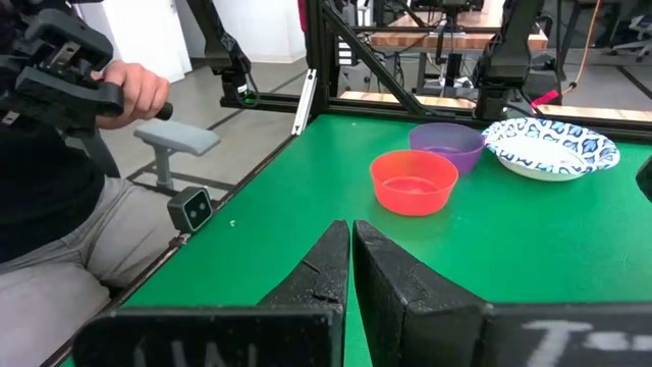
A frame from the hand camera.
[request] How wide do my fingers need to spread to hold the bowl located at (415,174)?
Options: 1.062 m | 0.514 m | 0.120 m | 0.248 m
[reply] 0.120 m
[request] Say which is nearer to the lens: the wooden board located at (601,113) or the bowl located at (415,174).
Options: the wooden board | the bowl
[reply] the bowl
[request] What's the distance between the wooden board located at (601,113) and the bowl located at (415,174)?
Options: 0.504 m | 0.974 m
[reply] 0.504 m
